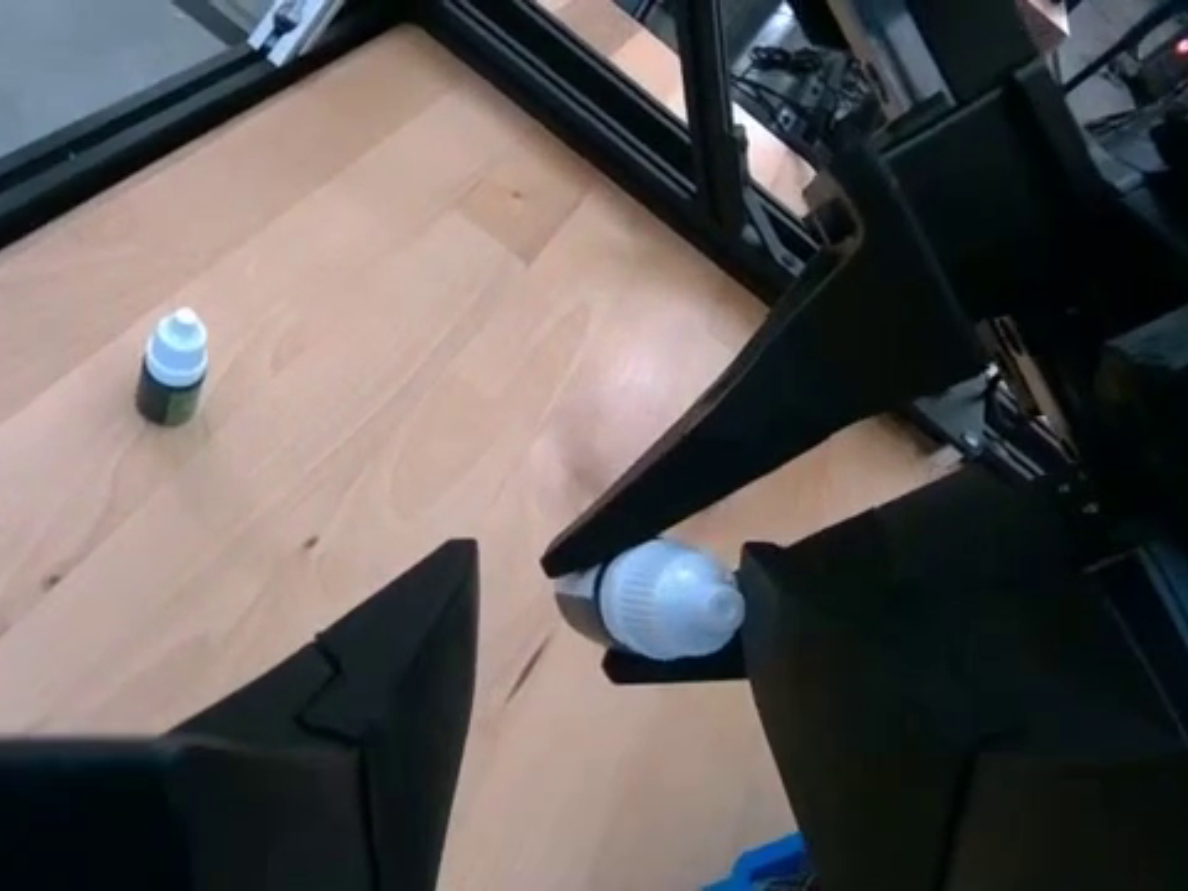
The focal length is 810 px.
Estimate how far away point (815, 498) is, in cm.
36.4
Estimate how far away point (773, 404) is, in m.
0.118
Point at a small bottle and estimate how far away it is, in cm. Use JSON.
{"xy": [174, 372], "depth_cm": 23.5}
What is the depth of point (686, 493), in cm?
12.4
